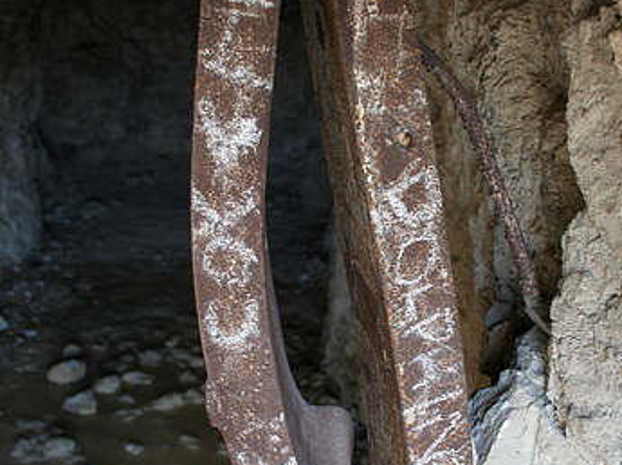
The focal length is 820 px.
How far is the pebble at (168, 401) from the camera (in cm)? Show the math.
Endpoints: (151, 407), (184, 397)
Actual size ~ 13.1 cm
Apparent size = sqrt((184 - 151)**2 + (407 - 397)**2) = 34 px
Distance = focal length * actual size / apparent size = 820 * 13.1 / 34 = 315.9 cm
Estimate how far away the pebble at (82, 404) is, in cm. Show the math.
Endpoints: (62, 404), (98, 404)
Actual size ~ 13.2 cm
Apparent size = 98 - 62 = 36 px
Distance = focal length * actual size / apparent size = 820 * 13.2 / 36 = 300.7 cm
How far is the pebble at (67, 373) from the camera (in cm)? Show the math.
Endpoints: (47, 375), (87, 369)
Actual size ~ 15.9 cm
Apparent size = sqrt((87 - 47)**2 + (375 - 369)**2) = 40 px
Distance = focal length * actual size / apparent size = 820 * 15.9 / 40 = 325.9 cm
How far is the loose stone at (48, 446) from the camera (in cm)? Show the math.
Endpoints: (12, 449), (76, 446)
Actual size ~ 21.7 cm
Apparent size = sqrt((76 - 12)**2 + (449 - 446)**2) = 64 px
Distance = focal length * actual size / apparent size = 820 * 21.7 / 64 = 278.0 cm
